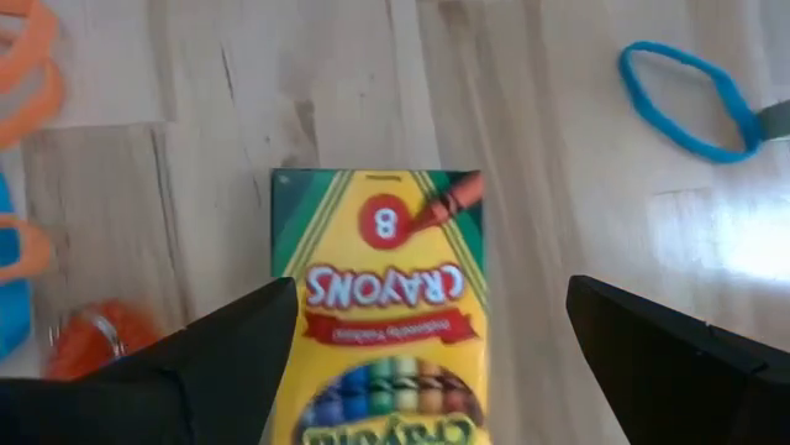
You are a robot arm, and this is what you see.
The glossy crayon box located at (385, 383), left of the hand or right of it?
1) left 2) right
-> 1)
